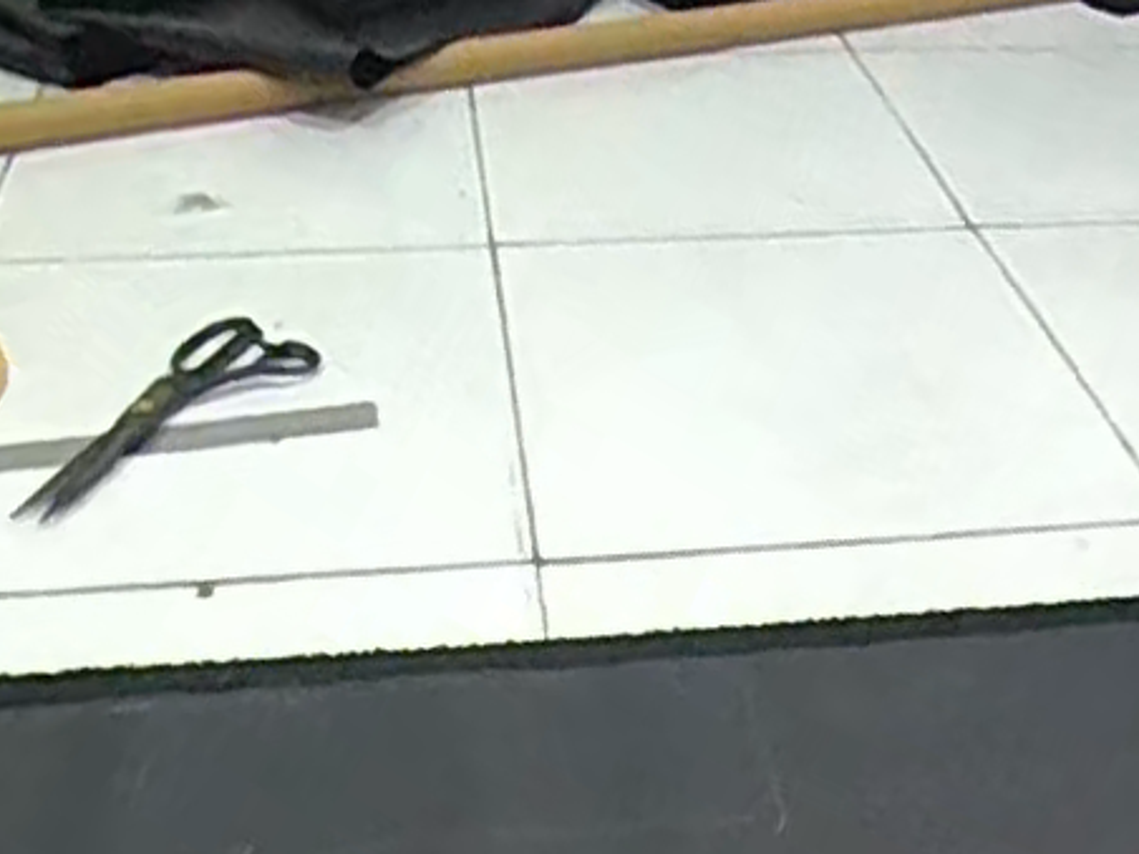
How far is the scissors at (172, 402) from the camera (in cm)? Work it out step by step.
Edges: (9, 517), (314, 347)
Actual span across the view ≈ 22.0 cm
Span in the image = √((314 - 9)² + (517 - 347)²) = 349 px
Focal length ≈ 1490 px
Distance = focal length × actual span / span in the image = 1490 × 22.0 / 349 = 93.9 cm
